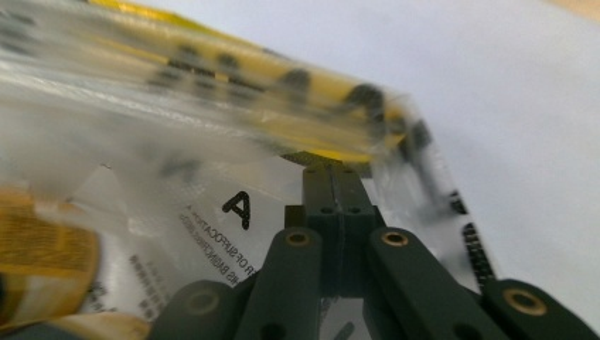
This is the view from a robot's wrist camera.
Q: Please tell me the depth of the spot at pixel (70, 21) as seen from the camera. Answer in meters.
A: The spot at pixel (70, 21) sits about 0.168 meters away.
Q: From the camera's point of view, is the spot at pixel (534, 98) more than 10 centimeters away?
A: Yes
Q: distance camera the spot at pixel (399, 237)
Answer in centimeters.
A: It's roughly 7.2 centimeters from the lens.
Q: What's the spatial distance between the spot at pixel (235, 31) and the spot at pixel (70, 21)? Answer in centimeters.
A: About 9.0 centimeters.
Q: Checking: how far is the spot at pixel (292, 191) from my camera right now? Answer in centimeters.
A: It's about 11.1 centimeters away.
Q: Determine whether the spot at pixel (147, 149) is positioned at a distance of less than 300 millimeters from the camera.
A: Yes
